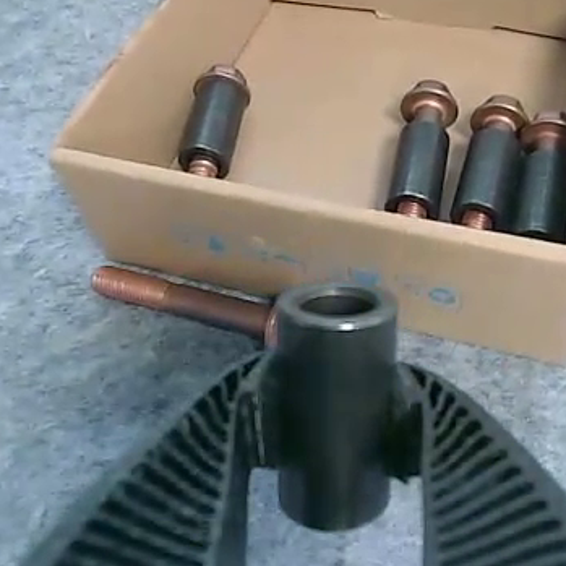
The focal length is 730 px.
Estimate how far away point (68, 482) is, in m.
0.200
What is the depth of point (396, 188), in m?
0.237
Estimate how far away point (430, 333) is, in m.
0.221
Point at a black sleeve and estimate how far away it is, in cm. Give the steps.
Pixel: (331, 394)
Endpoints: (331, 284), (331, 531)
Apparent size = 531 - 284 = 247 px
Real size ≈ 3.7 cm
Distance from the camera = focal length · real size / apparent size = 730 · 3.7 / 247 = 10.9 cm
